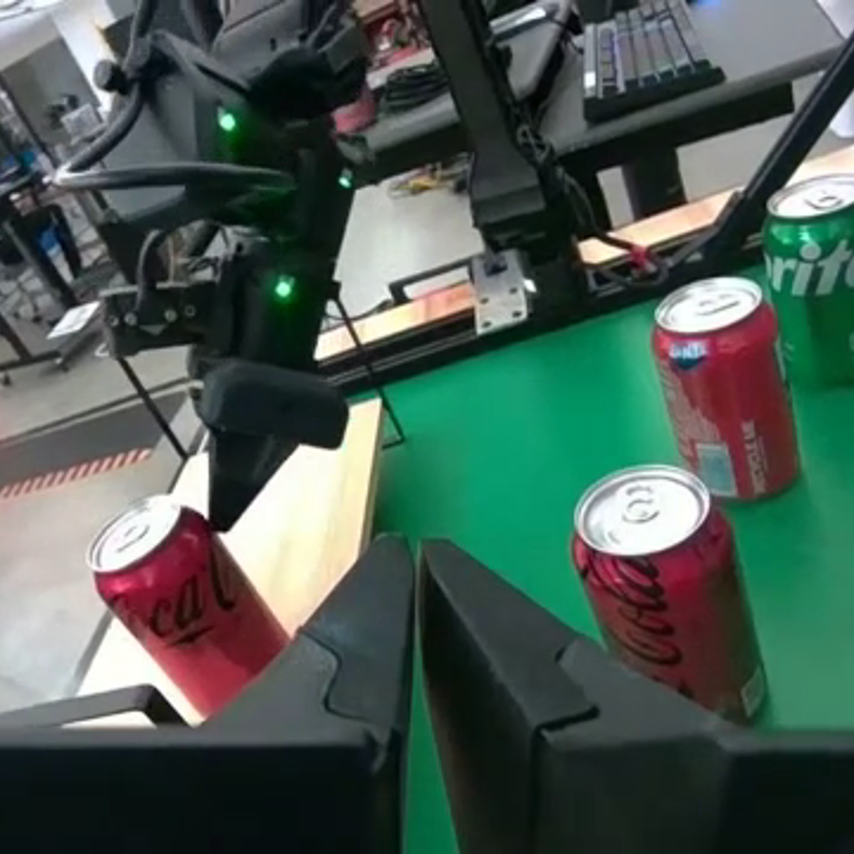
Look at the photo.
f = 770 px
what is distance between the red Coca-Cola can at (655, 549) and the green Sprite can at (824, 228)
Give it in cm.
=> 27.6
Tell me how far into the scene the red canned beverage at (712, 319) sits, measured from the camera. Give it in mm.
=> 406
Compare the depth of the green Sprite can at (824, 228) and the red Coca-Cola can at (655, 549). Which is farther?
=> green Sprite can
